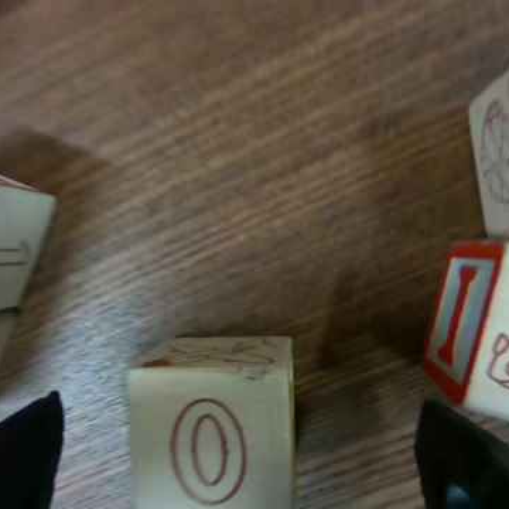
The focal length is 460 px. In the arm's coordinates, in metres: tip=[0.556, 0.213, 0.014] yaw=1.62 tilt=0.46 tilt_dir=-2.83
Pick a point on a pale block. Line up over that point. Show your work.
Pale block: at (209, 383)
Going straight down, the gripper lands at: (237, 421)
Offset right in the picture ≈ -0.002 m
Offset up in the picture ≈ 0.011 m
Picture right, in the arm's axes = (cos(yaw), sin(yaw)) = (cos(1.62), sin(1.62)) = (-0.049, 0.999)
Picture up, in the arm's axes = (-sin(yaw), cos(yaw)) = (-0.999, -0.049)
Move = offset right × picture right + offset up × picture up = -0.002 × (-0.049, 0.999) + 0.011 × (-0.999, -0.049) = (-0.011, -0.003) m
Target = tip + move = (0.556, 0.213) + (-0.011, -0.003) = (0.545, 0.210) m
Length of the move = √((-0.011)² + (-0.003)²) = 0.011 m
Lined up to begin with (within 0.02 m)? 0.011 < 0.02, so yes
